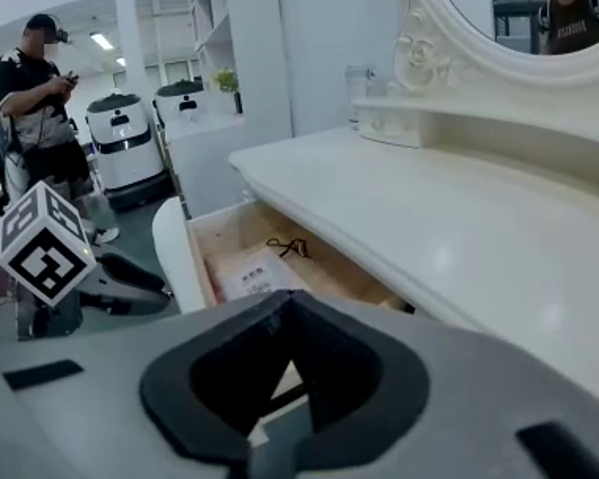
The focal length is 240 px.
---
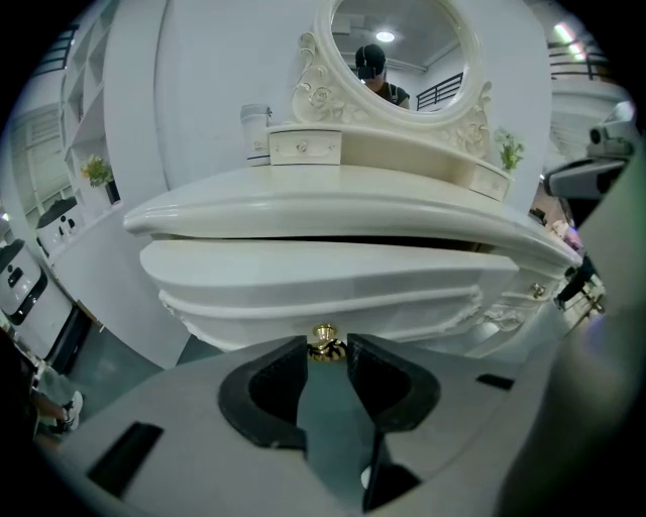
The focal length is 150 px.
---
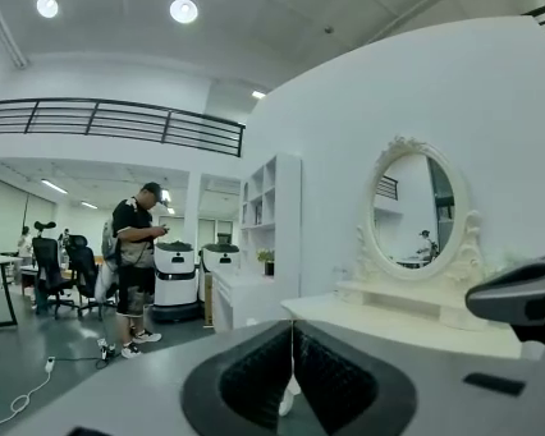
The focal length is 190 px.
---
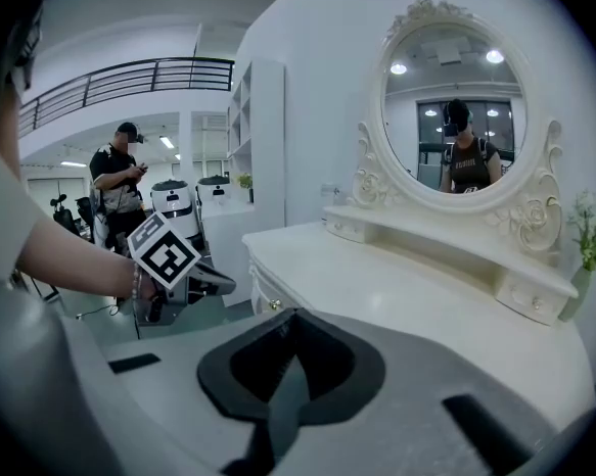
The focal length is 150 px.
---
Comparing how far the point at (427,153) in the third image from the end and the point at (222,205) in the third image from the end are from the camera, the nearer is the point at (222,205) in the third image from the end.
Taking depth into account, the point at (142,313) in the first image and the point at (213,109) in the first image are 164 centimeters apart.
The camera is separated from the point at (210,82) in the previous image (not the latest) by 400 centimeters.
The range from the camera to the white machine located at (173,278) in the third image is 235 centimeters.
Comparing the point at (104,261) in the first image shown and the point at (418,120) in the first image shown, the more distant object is the point at (418,120) in the first image shown.
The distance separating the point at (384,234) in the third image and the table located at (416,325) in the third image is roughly 50 centimeters.
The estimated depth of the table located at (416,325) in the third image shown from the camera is 54 centimeters.
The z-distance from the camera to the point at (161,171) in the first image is 208 centimeters.
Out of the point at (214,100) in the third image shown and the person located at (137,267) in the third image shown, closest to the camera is the person located at (137,267) in the third image shown.
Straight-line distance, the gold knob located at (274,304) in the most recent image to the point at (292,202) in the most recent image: 82 centimeters.
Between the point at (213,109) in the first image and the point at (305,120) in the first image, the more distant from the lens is the point at (213,109) in the first image.
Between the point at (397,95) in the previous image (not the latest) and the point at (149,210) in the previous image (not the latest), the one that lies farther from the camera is the point at (149,210) in the previous image (not the latest).
